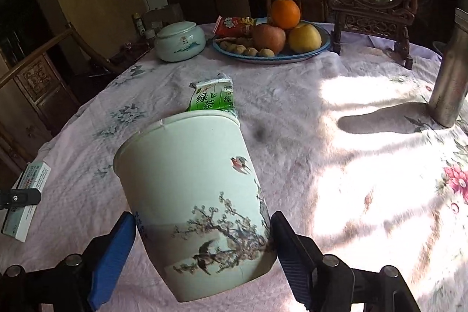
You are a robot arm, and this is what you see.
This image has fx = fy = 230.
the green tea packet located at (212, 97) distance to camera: 35 centimeters.
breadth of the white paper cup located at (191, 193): 6 centimeters.
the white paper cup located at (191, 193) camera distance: 10 centimeters.
